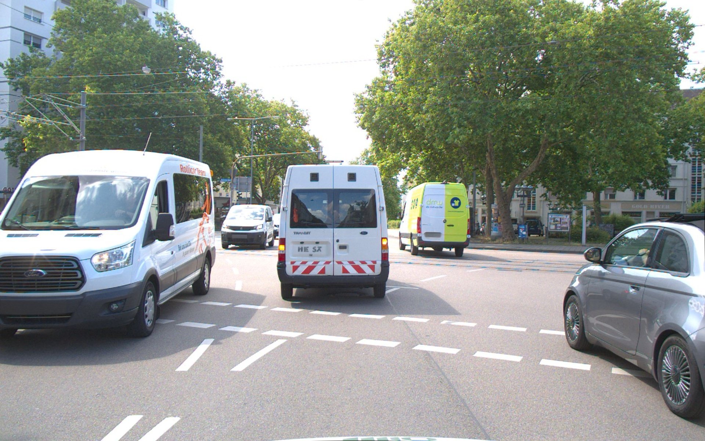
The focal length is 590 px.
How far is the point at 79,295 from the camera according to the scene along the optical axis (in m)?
6.86

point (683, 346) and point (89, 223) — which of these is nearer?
point (683, 346)

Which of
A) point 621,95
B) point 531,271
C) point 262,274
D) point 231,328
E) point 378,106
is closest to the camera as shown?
point 231,328

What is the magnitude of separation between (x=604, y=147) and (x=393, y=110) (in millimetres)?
13354

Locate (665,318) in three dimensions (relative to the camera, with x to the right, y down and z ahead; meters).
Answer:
(2.58, 0.81, 4.97)

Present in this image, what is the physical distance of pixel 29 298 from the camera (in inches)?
271

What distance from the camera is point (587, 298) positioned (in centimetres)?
673

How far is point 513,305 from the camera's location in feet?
33.3

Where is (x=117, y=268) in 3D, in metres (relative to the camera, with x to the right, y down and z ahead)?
(-2.95, 0.60, 7.24)

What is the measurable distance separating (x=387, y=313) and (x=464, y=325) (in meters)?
1.53

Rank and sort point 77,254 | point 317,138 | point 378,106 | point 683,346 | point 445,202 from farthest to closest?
point 317,138 → point 378,106 → point 445,202 → point 77,254 → point 683,346

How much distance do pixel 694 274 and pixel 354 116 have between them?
39.0 meters

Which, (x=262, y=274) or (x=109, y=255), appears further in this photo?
(x=262, y=274)

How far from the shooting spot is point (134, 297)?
7.26 metres

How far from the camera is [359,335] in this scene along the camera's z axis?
24.6 ft

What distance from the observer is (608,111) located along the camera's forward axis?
35846 mm

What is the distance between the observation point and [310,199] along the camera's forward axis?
1246 centimetres

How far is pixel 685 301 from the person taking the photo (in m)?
4.75

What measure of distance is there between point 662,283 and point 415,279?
884 cm

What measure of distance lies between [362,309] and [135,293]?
3713 mm

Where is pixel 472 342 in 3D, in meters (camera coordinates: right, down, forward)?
(1.37, 1.44, 7.15)

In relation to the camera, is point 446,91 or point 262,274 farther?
point 446,91

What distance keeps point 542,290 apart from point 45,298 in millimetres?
9153
